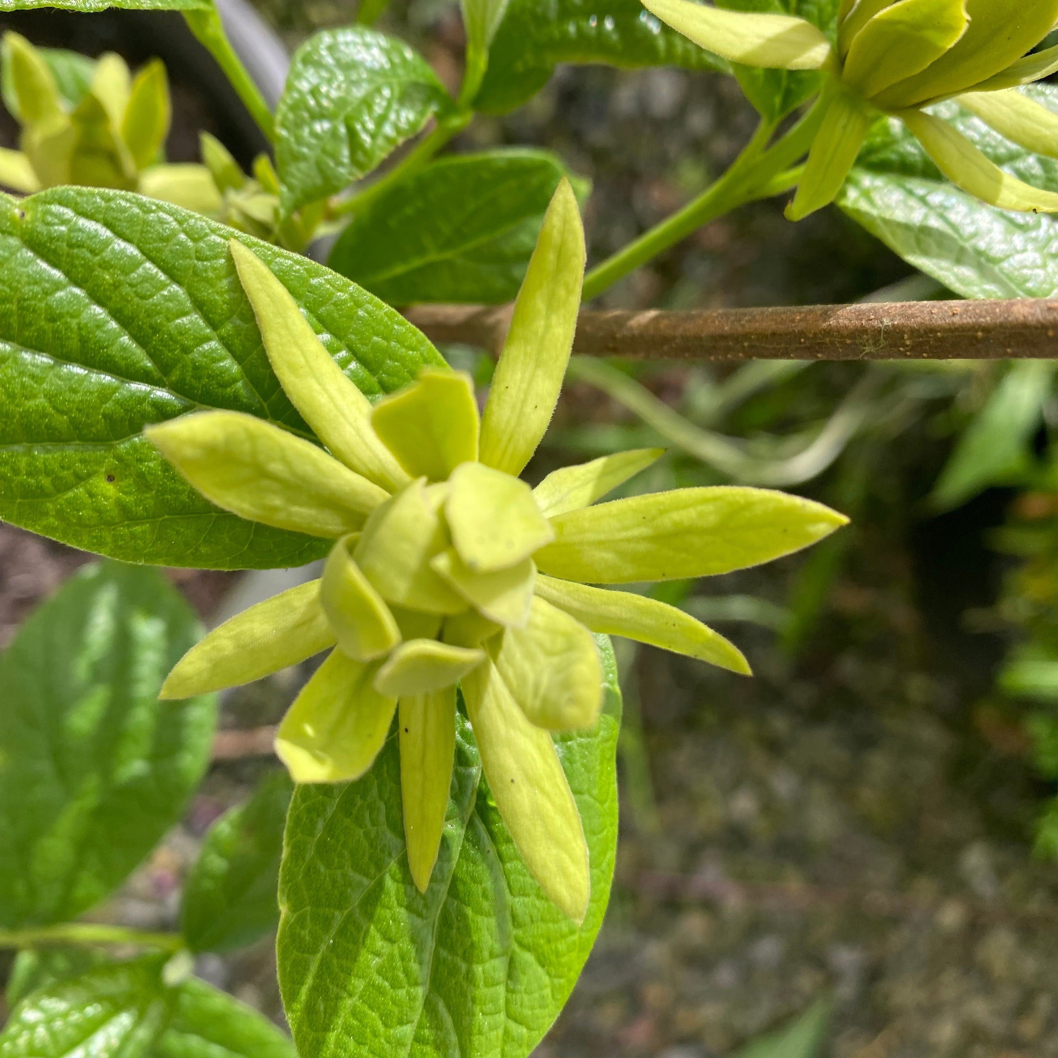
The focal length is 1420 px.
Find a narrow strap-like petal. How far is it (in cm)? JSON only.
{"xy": [681, 533], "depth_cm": 9.8}
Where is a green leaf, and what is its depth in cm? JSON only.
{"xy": [453, 229], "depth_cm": 14.6}
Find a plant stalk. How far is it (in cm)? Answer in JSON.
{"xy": [231, 65], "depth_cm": 13.6}
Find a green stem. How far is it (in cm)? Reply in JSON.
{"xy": [715, 198], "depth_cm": 12.6}
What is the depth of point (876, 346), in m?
0.107
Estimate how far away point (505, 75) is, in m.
0.133
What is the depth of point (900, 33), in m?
0.104
